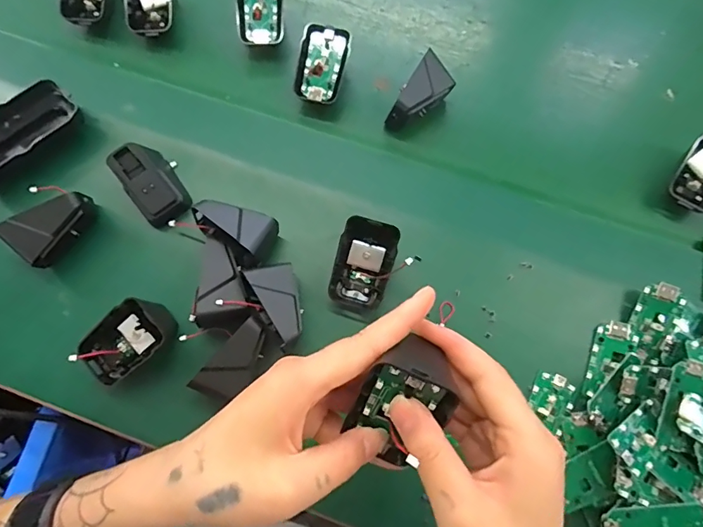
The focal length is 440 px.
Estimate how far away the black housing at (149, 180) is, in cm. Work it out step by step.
Edges: (125, 143), (175, 218)
Physical size ≈ 7.7 cm
Size in pixels = √((175 − 125)² + (218 − 143)²) = 90 px
Depth = focal length × physical size / size in pixels = 440 × 7.7 / 90 = 37.6 cm
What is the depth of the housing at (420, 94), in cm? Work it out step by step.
Edges: (436, 55), (388, 129)
Physical size ≈ 8.0 cm
Size in pixels = √((436 − 388)² + (129 − 55)²) = 88 px
Depth = focal length × physical size / size in pixels = 440 × 8.0 / 88 = 40.0 cm
